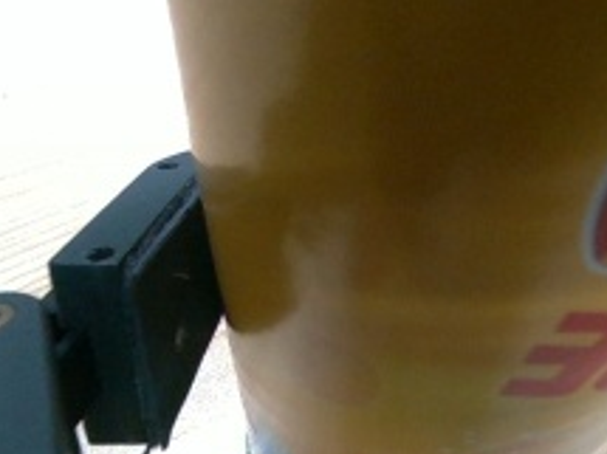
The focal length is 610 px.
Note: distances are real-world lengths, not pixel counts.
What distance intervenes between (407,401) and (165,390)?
1.27 inches

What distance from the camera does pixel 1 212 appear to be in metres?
0.185

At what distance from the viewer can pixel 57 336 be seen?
0.251 feet

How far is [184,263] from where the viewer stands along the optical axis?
0.275ft

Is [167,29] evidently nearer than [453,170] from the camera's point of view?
No

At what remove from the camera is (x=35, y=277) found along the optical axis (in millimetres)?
172

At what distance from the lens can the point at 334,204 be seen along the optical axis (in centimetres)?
5.2

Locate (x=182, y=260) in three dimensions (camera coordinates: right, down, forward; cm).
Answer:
(-1.5, 0.4, 8.3)

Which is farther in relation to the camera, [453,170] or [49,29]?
[49,29]

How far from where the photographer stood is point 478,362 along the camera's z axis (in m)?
0.060

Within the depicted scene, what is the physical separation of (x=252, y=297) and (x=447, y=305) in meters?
0.026

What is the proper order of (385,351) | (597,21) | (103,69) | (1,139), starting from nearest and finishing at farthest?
(597,21) < (385,351) < (1,139) < (103,69)

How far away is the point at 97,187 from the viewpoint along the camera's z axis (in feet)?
0.624

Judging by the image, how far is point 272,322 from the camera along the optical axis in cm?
7.2

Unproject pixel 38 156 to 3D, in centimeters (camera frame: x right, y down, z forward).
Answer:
(-7.9, -2.2, 19.8)

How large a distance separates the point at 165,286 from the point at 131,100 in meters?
0.149

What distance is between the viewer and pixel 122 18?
24.3 cm

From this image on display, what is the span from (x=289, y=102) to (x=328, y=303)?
0.074 ft

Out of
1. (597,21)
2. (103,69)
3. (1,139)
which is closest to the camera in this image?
(597,21)

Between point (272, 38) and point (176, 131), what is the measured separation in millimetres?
166

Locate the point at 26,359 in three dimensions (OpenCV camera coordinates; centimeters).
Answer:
(-2.7, 1.3, 6.7)
